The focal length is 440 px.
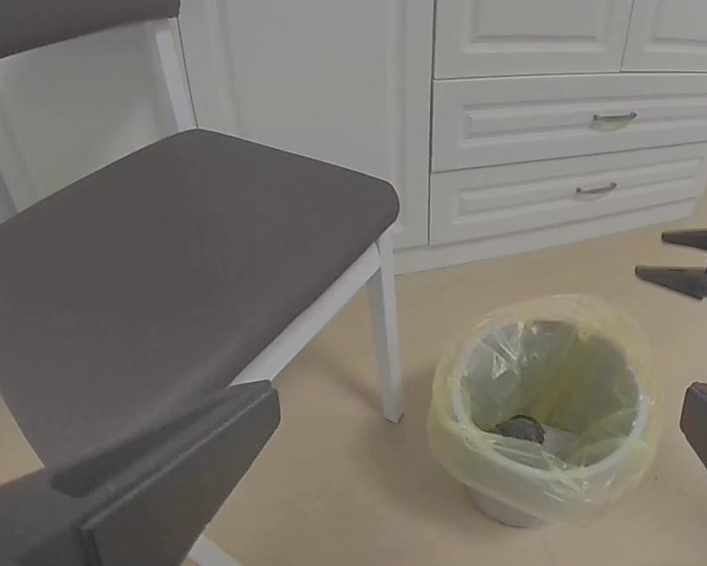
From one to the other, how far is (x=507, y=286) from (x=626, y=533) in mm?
540

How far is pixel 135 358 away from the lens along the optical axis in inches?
12.40

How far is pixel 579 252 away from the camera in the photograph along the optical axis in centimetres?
97.6

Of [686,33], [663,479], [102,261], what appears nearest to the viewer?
[102,261]

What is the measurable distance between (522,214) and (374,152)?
371 millimetres

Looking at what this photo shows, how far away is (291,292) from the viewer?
359 mm

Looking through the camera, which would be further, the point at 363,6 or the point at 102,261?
the point at 363,6

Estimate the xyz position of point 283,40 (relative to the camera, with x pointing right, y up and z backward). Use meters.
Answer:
(-0.123, 0.359, -0.624)

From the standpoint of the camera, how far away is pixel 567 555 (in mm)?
540

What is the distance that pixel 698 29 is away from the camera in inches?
24.80

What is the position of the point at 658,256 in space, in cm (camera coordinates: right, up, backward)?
(74.5, 3.4, -93.7)

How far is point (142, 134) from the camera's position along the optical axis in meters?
0.699

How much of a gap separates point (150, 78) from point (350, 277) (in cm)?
46.9

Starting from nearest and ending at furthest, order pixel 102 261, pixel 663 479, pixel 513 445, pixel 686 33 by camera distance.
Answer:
1. pixel 102 261
2. pixel 513 445
3. pixel 663 479
4. pixel 686 33

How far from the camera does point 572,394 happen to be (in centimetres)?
56.9

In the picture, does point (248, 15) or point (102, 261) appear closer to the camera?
point (102, 261)

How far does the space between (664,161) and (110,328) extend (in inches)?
43.11

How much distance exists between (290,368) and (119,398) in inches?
22.04

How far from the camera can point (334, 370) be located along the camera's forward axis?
0.829 m

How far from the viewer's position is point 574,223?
95.6 centimetres

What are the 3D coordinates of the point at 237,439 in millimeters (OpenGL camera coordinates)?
(-25, -33, -96)

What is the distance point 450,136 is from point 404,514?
622mm

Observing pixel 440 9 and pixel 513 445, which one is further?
pixel 440 9
